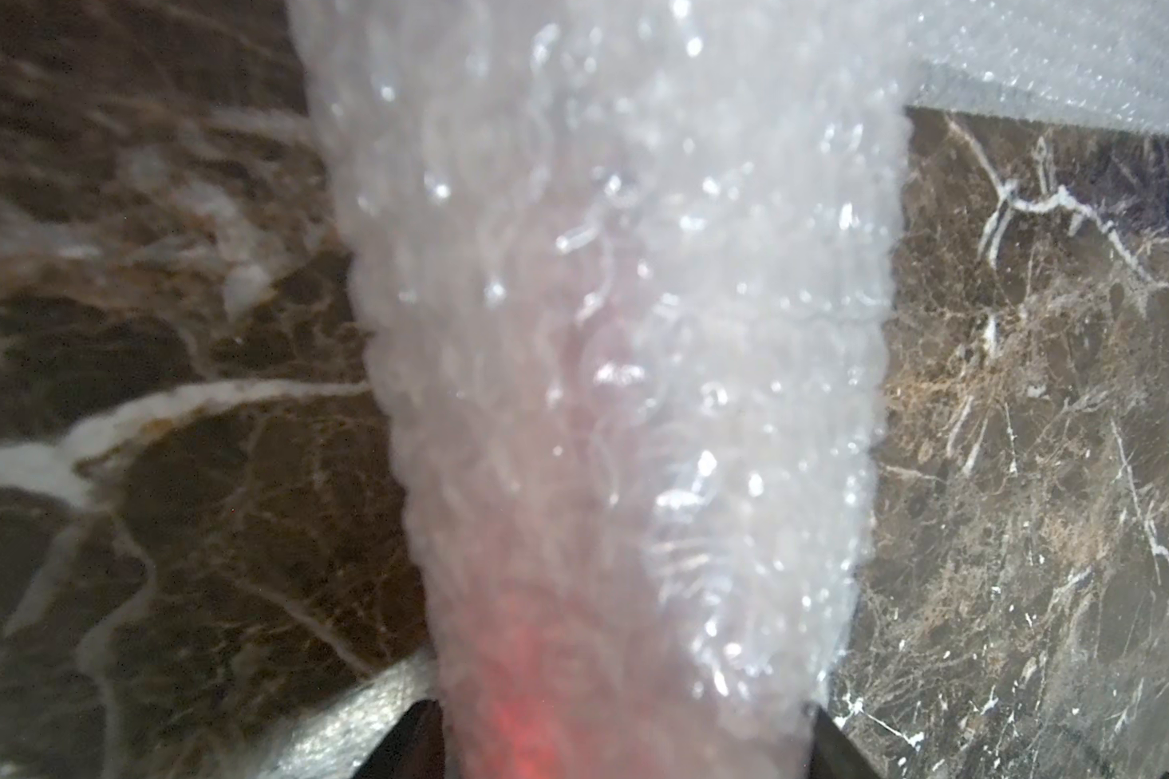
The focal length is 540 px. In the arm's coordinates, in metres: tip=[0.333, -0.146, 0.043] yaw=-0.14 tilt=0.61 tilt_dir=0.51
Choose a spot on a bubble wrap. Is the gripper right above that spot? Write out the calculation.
Bubble wrap: at (1067, 34)
Spot straight below the gripper: (539, 643)
Gap right in the image ≈ 0.203 m
Gap up in the image ≈ 0.172 m
Image right, in the arm's axes = (cos(yaw), sin(yaw)) = (cos(-0.14), sin(-0.14)) = (0.990, -0.140)
Image up, in the arm's axes = (-sin(yaw), cos(yaw)) = (0.140, 0.990)
Move = gap right × image right + gap up × image up = 0.203 × (0.990, -0.140) + 0.172 × (0.140, 0.990) = (0.225, 0.142) m
Goal = tip + move = (0.333, -0.146) + (0.225, 0.142) = (0.558, -0.004) m
Distance to move = √(0.225² + 0.142²) = 0.266 m
Lined up (within 0.02 m)? 0.266 ≥ 0.02, so no
